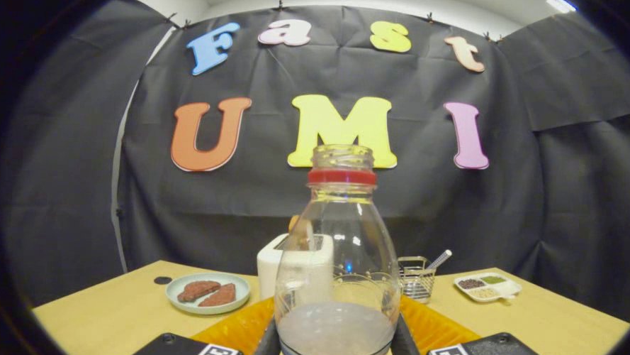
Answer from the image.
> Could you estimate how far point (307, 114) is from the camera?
That's 29.0 inches.
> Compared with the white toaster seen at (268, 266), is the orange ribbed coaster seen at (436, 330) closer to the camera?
Yep
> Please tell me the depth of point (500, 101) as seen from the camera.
It's 28.2 inches away.
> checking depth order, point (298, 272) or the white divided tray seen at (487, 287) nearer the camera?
Closer: point (298, 272)
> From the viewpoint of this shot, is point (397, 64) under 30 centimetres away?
Nope
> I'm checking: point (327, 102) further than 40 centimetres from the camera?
Yep
